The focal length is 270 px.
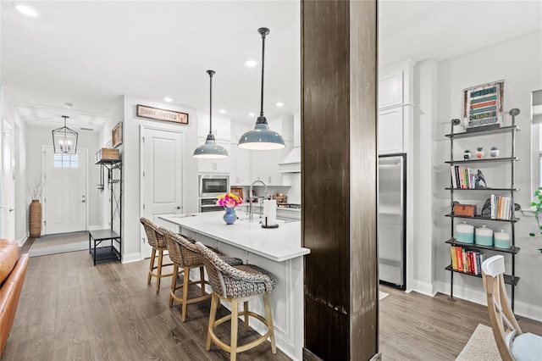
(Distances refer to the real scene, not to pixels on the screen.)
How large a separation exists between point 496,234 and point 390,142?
57.0 inches

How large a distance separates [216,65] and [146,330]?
300 cm

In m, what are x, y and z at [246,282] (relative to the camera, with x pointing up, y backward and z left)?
(-0.71, -1.90, 0.17)

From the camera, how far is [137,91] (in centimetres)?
432

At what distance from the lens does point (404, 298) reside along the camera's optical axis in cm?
310

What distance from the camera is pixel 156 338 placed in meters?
2.30

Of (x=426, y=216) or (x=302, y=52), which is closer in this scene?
(x=302, y=52)

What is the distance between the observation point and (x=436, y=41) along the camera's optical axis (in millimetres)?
2844

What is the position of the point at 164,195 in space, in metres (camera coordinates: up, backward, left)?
(-0.27, -4.95, 1.93)

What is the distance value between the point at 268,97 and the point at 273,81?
2.21 feet

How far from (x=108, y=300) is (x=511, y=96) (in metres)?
4.88

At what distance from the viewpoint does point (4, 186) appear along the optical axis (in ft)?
13.9

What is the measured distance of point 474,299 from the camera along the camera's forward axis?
3025mm

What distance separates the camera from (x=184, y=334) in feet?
7.75

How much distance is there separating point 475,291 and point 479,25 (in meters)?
2.76

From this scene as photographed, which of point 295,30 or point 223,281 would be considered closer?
point 223,281

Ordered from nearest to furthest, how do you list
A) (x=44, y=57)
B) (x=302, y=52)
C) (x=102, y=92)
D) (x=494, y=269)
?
(x=494, y=269) → (x=302, y=52) → (x=44, y=57) → (x=102, y=92)

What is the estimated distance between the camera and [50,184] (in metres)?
7.00

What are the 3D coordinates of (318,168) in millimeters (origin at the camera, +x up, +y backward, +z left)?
(84, -1863, -328)

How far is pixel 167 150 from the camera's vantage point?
4.97 metres

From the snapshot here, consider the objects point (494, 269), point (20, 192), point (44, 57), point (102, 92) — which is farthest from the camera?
point (20, 192)

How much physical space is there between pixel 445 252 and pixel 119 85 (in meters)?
5.00

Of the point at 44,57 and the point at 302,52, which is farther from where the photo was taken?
the point at 44,57
